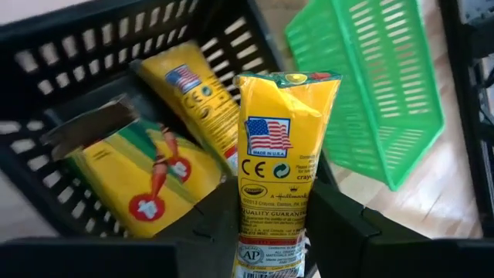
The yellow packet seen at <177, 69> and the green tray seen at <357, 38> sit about 8 inches from each other.
